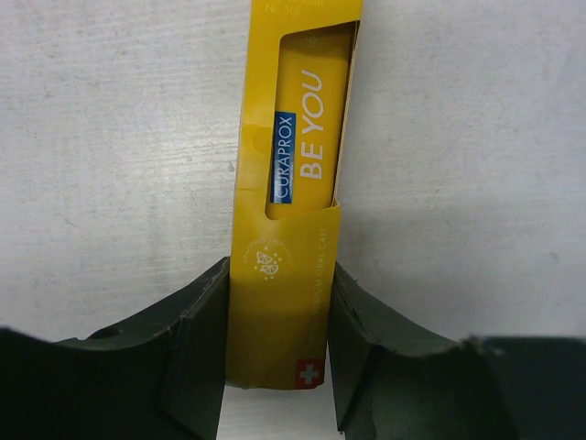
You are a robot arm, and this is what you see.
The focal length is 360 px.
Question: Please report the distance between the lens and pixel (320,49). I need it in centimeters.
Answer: I'd say 12.6 centimeters.

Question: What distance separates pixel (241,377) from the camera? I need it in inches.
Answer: It's 5.0 inches away.

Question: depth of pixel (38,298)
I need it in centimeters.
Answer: The depth is 18.1 centimeters.

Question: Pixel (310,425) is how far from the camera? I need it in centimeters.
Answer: Roughly 18.0 centimeters from the viewpoint.

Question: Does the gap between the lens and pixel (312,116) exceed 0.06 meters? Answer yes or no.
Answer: Yes.

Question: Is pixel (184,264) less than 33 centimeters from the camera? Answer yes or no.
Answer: Yes.

